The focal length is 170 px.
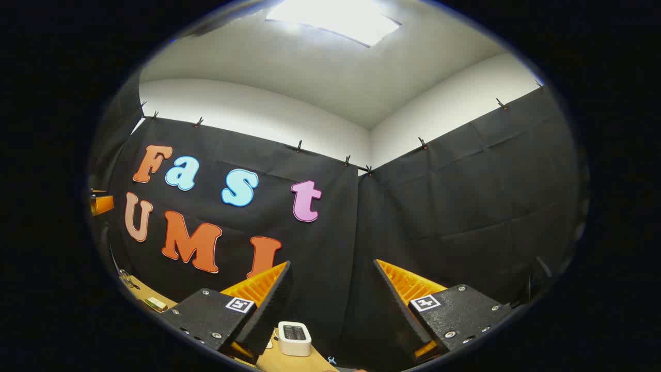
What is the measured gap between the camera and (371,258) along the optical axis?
817mm

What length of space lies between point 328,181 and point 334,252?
0.470m

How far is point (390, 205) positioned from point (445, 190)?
0.332 meters

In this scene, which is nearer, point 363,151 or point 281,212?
point 281,212

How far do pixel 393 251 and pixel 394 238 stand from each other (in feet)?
0.249

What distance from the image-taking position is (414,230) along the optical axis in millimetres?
678

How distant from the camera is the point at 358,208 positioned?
41.38 inches

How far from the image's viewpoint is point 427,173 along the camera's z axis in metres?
0.725

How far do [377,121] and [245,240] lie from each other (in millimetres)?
2538

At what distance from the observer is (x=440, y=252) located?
1.701 ft

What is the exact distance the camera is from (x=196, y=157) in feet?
2.264

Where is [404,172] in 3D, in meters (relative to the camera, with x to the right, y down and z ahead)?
(0.415, -0.115, 0.874)

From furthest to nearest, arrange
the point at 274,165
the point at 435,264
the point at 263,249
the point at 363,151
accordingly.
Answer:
the point at 363,151 > the point at 274,165 > the point at 263,249 > the point at 435,264

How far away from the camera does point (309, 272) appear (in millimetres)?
743

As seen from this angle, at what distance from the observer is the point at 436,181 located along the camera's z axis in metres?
0.664

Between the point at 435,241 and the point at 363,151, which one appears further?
the point at 363,151

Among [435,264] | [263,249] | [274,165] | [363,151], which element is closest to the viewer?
[435,264]

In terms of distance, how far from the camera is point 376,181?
1.053 meters

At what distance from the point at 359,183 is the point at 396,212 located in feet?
1.342

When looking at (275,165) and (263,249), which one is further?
(275,165)

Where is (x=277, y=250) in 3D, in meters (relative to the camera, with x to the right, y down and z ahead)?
(-0.259, 0.329, 0.718)

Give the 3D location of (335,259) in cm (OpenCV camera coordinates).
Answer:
(2.2, 42.3, 82.0)

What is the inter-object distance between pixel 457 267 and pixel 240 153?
1.230 meters
